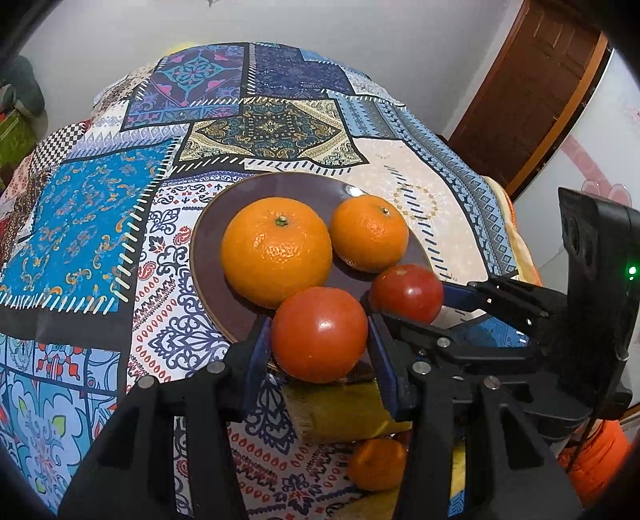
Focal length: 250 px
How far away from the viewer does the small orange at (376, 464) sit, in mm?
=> ~91 mm.
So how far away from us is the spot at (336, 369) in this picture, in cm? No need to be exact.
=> ~9 cm.
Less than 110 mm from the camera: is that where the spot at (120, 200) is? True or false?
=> False.
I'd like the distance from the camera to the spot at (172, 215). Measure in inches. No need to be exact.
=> ~7 in.
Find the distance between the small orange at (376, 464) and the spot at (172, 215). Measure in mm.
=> ~222 mm.
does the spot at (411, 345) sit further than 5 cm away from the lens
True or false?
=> True.
